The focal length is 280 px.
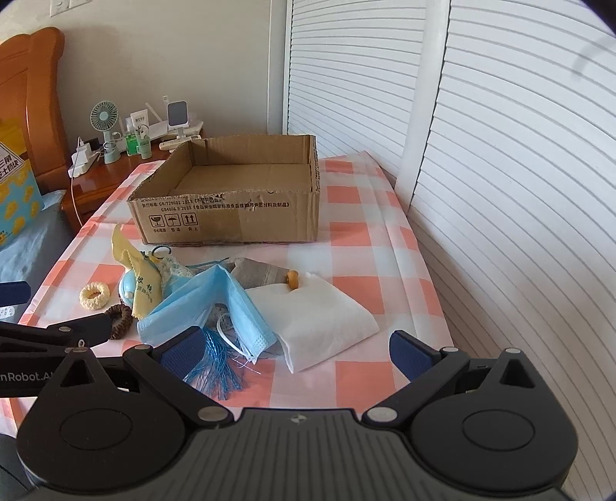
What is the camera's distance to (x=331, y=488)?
37mm

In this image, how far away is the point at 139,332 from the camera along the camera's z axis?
8.29 inches

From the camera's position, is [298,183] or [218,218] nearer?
[218,218]

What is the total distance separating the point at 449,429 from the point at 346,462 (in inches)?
0.93

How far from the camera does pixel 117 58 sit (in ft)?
2.209

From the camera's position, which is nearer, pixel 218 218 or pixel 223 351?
pixel 223 351

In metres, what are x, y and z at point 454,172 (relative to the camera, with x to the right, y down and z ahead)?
(0.243, -0.144, 0.382)

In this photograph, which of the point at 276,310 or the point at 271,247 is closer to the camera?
the point at 276,310

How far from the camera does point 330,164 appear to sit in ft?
1.870

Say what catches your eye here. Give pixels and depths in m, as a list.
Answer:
- folded white cloth [327, 320]: 0.265 m
- blue tassel [220, 370]: 0.246 m

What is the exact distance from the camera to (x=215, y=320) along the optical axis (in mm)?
274

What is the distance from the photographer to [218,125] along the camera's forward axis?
103.4 cm

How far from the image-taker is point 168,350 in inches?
3.72

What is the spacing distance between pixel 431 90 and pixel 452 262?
0.289 m

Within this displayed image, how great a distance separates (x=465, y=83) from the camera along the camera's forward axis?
0.299 m

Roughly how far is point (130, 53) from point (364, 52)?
2.692 ft

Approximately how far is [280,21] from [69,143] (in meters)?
0.945

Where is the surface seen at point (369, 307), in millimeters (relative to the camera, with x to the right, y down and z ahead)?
(77, 46, 307)
